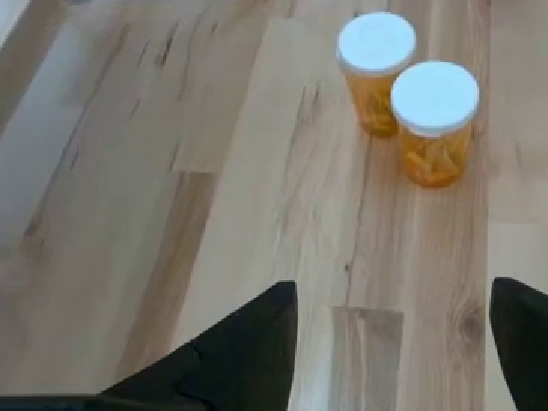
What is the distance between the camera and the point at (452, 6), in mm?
361

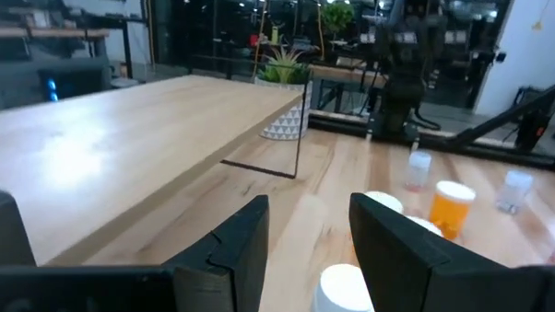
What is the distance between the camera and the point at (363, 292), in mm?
188

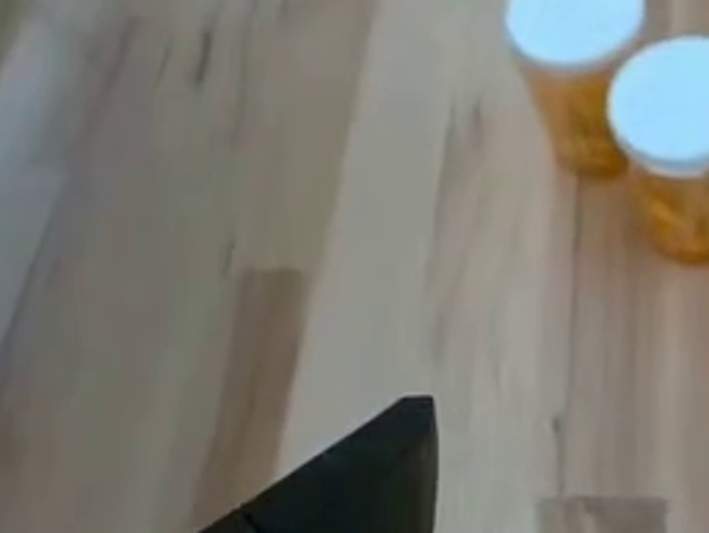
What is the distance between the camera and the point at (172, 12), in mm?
457

